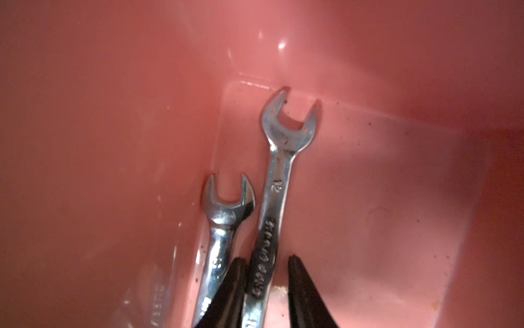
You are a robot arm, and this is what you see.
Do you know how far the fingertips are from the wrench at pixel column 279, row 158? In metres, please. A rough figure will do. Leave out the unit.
0.05
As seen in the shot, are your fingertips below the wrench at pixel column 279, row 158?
yes
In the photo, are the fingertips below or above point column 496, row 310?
above
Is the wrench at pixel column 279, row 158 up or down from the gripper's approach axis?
up
